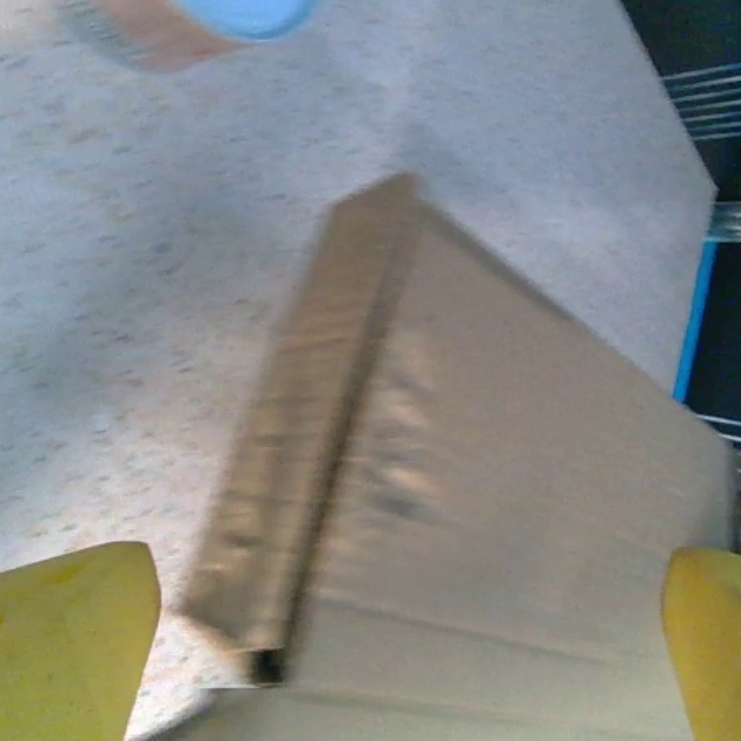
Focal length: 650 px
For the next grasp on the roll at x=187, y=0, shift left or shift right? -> Left.
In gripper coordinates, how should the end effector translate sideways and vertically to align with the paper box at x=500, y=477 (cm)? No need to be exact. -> Right: 3 cm, down: 8 cm.
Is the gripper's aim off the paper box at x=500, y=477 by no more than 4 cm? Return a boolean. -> False
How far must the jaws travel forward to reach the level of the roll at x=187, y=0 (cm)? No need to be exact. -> 14 cm.
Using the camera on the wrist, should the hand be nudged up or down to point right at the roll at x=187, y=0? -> Up.
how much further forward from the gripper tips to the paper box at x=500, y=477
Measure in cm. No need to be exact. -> 12 cm.
